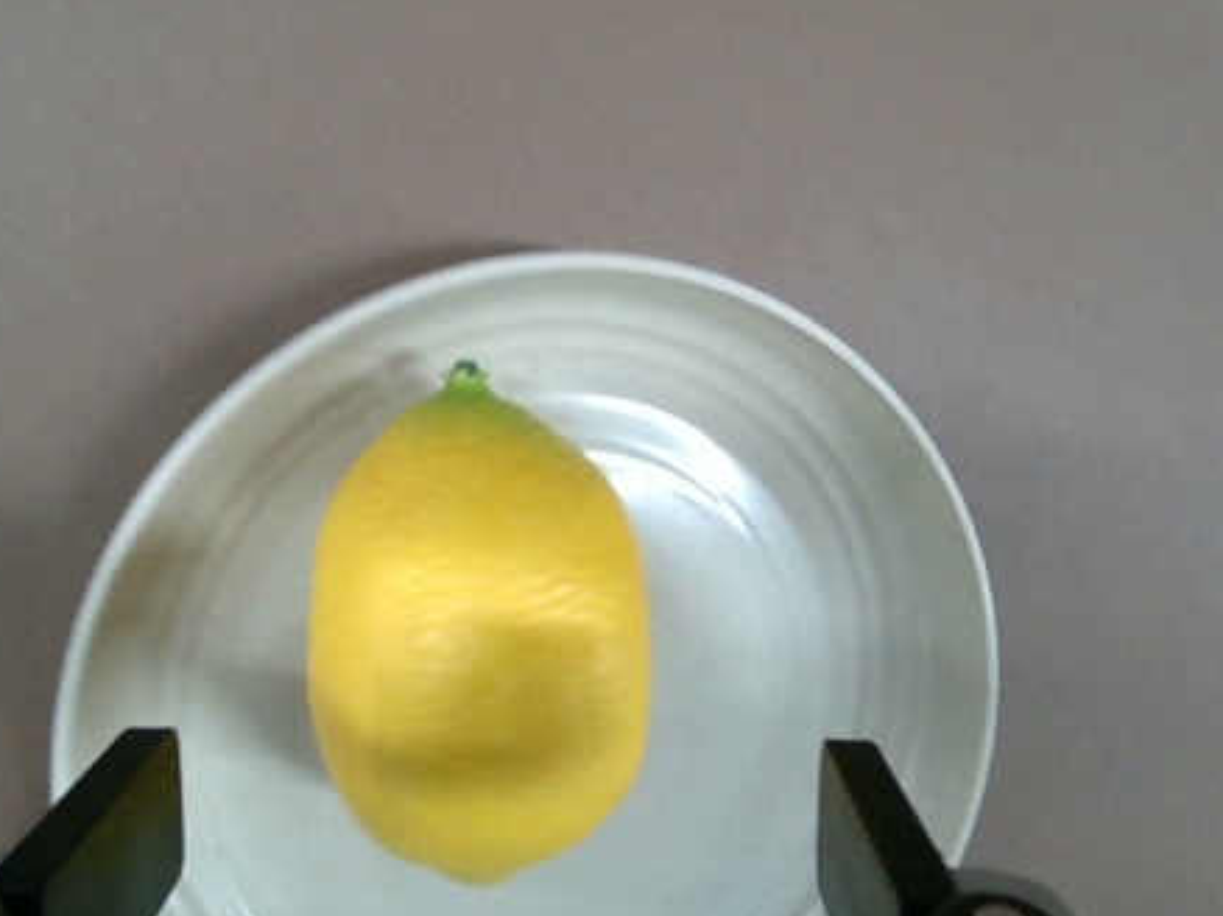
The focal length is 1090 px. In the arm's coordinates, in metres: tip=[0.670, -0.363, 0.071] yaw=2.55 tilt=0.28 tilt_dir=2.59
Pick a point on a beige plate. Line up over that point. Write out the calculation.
Beige plate: pixel (841, 428)
Spot straight below the gripper: (502, 789)
Error right in the image ≈ 0.087 m
Error up in the image ≈ 0.045 m
Image right, in the arm's axes = (cos(yaw), sin(yaw)) = (cos(2.55), sin(2.55)) = (-0.830, 0.558)
Image up, in the arm's axes = (-sin(yaw), cos(yaw)) = (-0.558, -0.830)
Move = error right × image right + error up × image up = 0.087 × (-0.830, 0.558) + 0.045 × (-0.558, -0.830) = (-0.097, 0.011) m
Target = tip + move = (0.670, -0.363) + (-0.097, 0.011) = (0.573, -0.352) m
Distance to move = √((-0.097)² + 0.011²) = 0.098 m
Lined up already (within 0.02 m)? 0.098 ≥ 0.02, so no
